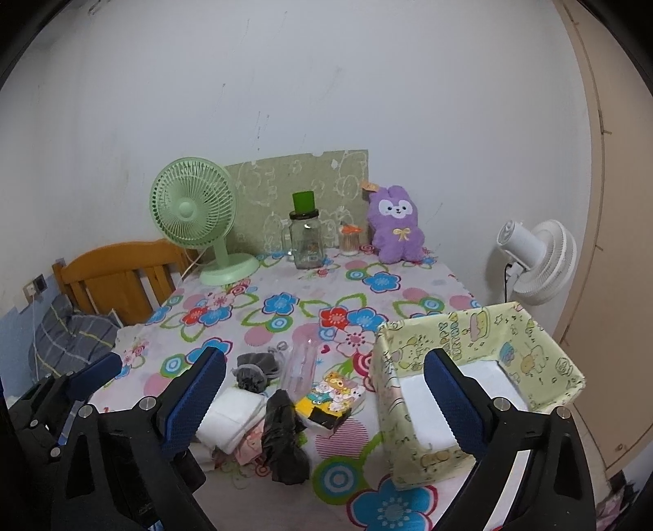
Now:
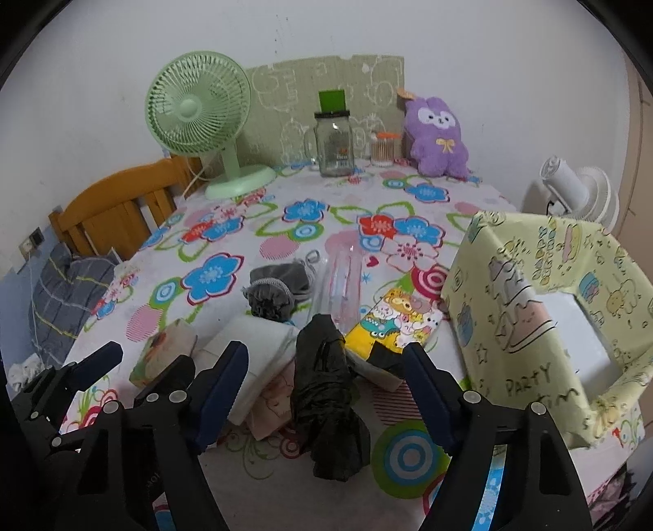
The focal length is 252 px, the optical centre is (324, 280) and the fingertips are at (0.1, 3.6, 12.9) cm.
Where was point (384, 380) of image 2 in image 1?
[320, 430]
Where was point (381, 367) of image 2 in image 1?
[317, 422]
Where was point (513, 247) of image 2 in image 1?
[417, 340]
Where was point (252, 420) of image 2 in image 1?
[238, 452]
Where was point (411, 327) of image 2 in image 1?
[341, 398]
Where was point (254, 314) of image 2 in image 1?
[239, 387]
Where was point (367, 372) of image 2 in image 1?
[310, 425]
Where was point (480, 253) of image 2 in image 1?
[378, 352]
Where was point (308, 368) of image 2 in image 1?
[270, 421]
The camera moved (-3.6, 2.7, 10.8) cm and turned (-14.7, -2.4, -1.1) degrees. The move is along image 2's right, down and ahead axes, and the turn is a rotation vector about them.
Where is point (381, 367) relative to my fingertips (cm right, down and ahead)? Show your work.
In image 1: (317, 422)
Lens distortion: too large to triangulate
Estimated depth ~ 15.5 cm
Right of the camera ~ 3.7 cm
Down from the camera ~ 5.7 cm
From the fingertips = (right, down, depth) - fingertips = (3.7, 5.7, 15.5) - (0.1, 3.6, 12.9) = (3.6, 2.1, 2.6) cm
Between the fingers? no
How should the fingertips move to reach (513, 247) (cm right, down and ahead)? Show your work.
In image 1: (417, 340)
Lens distortion: too large to triangulate
Estimated depth ~ 15.9 cm
Right of the camera ~ 15.2 cm
Down from the camera ~ -2.6 cm
From the fingertips = (right, down, depth) - fingertips = (15.2, -2.6, 15.9) - (0.1, 3.6, 12.9) = (15.1, -6.2, 3.0) cm
Between the fingers? no
